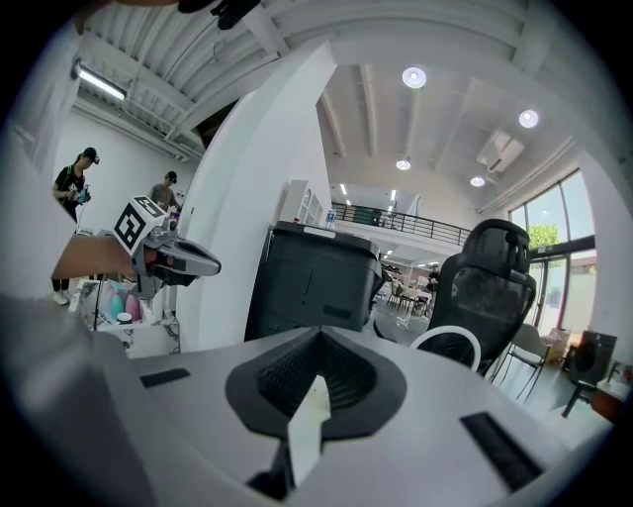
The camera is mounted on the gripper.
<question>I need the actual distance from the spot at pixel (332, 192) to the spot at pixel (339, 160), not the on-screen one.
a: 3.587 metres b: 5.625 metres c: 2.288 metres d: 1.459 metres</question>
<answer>d</answer>
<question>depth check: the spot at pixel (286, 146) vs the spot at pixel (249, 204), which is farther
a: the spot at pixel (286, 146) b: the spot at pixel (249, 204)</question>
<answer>a</answer>
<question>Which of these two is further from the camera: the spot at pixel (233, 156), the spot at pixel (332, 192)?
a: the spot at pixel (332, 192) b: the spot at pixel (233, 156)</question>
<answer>a</answer>
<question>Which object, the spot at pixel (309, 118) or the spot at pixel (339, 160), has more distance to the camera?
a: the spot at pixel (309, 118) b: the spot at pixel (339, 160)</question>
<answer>b</answer>
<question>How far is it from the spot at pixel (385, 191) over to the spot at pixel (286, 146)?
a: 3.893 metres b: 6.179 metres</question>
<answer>b</answer>
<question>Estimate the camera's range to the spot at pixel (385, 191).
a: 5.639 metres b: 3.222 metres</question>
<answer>a</answer>
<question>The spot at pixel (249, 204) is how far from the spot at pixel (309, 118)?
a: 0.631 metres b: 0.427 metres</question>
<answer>a</answer>
